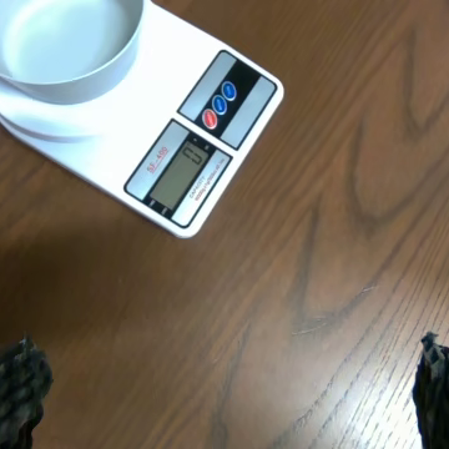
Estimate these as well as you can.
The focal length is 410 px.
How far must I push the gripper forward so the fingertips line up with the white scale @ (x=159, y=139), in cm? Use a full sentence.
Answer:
Measured along the approach axis, the fingertips are short of the white scale @ (x=159, y=139) by 23.0 centimeters.
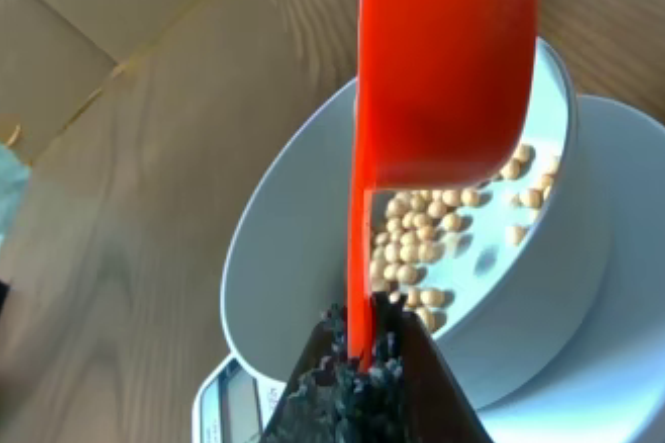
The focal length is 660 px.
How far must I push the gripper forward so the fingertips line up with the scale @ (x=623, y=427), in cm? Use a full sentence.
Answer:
Measured along the approach axis, the fingertips are short of the scale @ (x=623, y=427) by 3.4 centimeters.
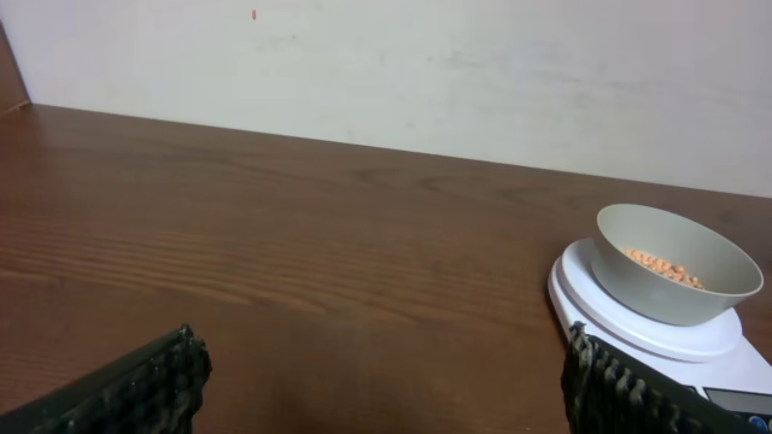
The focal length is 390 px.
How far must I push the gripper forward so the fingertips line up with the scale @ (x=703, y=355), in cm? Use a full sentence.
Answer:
Measured along the approach axis, the fingertips are short of the scale @ (x=703, y=355) by 14.2 centimeters.
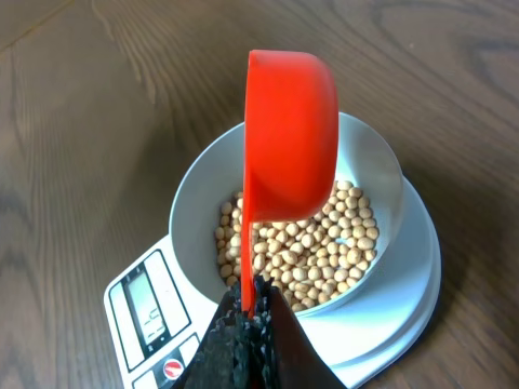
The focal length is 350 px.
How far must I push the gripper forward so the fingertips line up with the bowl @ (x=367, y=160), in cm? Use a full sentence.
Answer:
Measured along the approach axis, the fingertips are short of the bowl @ (x=367, y=160) by 10.6 centimeters.
